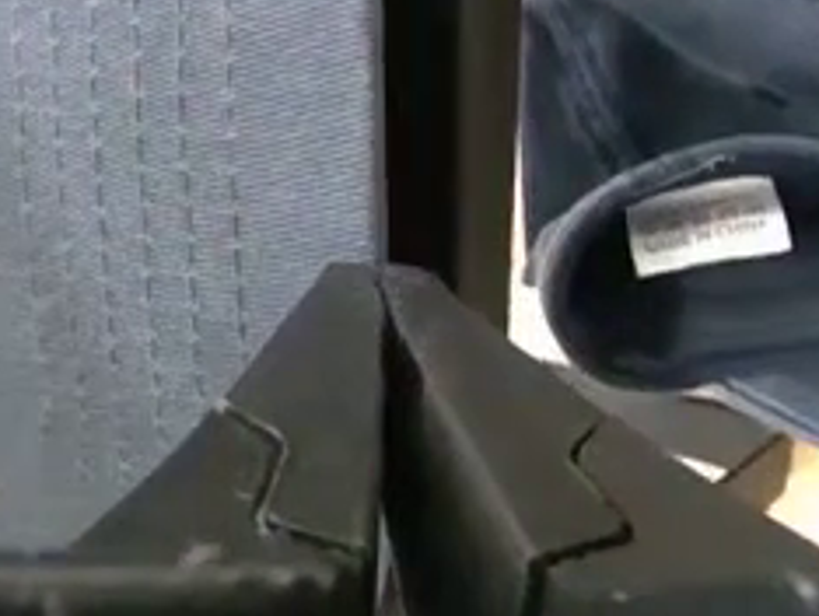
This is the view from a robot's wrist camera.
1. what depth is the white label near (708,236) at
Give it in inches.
9 inches.
